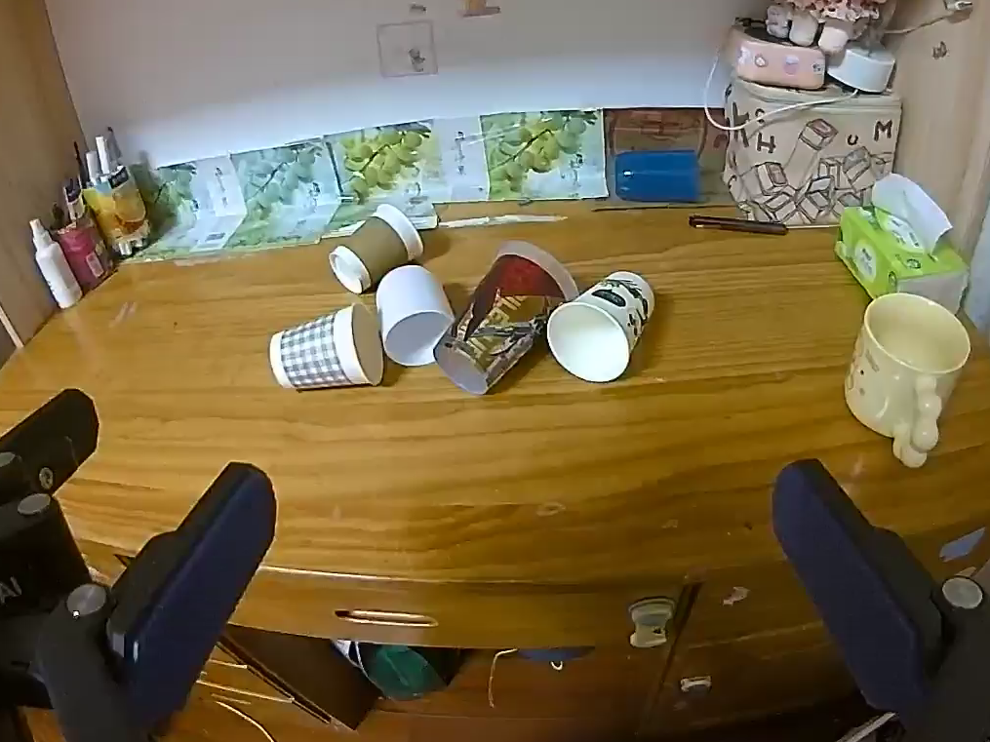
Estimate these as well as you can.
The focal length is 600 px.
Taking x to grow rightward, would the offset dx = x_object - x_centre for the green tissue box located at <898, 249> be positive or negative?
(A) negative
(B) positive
(B) positive
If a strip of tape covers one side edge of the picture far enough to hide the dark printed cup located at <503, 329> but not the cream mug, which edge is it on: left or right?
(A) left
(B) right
(A) left
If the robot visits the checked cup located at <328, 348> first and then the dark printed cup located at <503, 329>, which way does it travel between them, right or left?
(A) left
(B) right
(B) right
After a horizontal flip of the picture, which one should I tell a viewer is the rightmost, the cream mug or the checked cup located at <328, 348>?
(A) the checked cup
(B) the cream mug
(A) the checked cup
